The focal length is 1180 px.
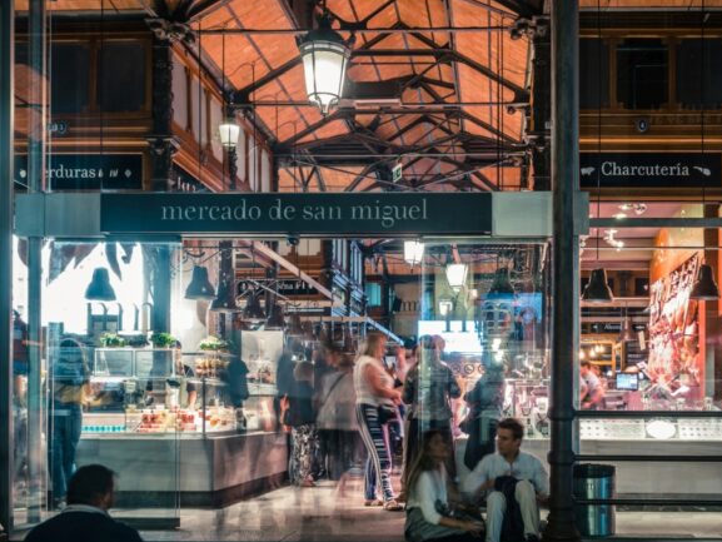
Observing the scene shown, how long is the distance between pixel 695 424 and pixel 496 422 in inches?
92.9

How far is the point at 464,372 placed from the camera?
1106 centimetres

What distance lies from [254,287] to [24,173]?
26.4 feet

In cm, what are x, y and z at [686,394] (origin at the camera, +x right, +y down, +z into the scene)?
(370, 141, 1374)

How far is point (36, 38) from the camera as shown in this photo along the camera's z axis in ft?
33.4

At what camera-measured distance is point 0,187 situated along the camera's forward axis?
9.40m

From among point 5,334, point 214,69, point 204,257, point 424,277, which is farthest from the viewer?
point 214,69

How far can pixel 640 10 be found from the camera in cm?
1432

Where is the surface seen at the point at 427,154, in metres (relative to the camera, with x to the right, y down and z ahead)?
(1.20, -2.11, 21.51)

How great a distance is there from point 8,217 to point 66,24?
599 centimetres

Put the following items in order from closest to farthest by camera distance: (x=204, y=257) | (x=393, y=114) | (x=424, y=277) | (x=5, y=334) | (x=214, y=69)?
1. (x=5, y=334)
2. (x=424, y=277)
3. (x=204, y=257)
4. (x=214, y=69)
5. (x=393, y=114)

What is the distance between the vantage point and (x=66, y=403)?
10030 millimetres

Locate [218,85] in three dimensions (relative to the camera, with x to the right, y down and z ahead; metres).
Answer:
(-2.11, -2.74, 17.37)

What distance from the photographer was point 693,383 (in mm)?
14055

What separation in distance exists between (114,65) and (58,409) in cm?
598

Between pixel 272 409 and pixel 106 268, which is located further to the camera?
pixel 272 409

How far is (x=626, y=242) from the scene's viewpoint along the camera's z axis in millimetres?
17688

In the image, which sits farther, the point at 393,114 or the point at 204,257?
the point at 393,114

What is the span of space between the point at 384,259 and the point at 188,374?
25008mm

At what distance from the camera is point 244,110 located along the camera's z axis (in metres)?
18.6

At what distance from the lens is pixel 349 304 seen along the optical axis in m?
29.9

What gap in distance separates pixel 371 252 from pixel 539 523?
2305 cm
